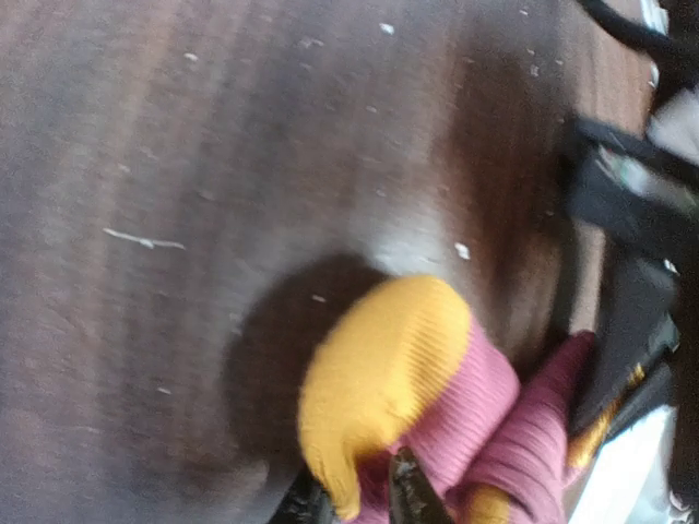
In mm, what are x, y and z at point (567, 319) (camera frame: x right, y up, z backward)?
(88, -20, -138)

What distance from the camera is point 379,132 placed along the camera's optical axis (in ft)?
0.312

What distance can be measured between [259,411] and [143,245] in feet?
0.162

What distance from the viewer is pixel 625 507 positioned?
8.44 inches

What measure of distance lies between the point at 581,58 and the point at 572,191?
115mm

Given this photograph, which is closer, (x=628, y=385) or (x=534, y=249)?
(x=628, y=385)

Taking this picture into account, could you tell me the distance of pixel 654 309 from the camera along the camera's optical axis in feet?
0.244

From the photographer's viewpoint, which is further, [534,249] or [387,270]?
[534,249]

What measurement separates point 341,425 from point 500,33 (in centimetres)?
14.5

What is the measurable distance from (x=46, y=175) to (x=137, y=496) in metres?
0.083

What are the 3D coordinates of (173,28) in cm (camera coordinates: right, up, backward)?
(-4.6, 6.0, -6.9)

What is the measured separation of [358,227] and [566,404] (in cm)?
9.1

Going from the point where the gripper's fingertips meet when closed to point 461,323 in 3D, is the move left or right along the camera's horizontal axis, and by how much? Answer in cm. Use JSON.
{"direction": "right", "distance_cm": 2.7}

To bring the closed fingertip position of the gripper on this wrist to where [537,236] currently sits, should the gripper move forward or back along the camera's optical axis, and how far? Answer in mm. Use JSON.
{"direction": "forward", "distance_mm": 32}

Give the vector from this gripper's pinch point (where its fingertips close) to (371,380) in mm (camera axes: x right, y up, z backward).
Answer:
(2, 25, 1)

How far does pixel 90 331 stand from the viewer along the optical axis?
68 mm

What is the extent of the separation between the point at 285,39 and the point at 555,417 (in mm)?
138

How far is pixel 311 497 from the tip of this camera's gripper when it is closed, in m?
0.028

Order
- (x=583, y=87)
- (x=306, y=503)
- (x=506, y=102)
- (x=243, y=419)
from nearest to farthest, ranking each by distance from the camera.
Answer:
(x=306, y=503) < (x=243, y=419) < (x=506, y=102) < (x=583, y=87)

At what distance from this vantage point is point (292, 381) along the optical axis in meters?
0.090

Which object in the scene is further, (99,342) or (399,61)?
(399,61)

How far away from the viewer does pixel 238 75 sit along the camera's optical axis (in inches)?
3.07

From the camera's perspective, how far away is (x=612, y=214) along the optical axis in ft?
0.253

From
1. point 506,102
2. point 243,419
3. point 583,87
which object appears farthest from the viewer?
point 583,87

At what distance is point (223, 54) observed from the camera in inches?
2.97

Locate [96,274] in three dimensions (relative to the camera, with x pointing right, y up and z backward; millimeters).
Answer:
(-59, 0, -68)

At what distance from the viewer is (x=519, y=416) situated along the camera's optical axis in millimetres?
103
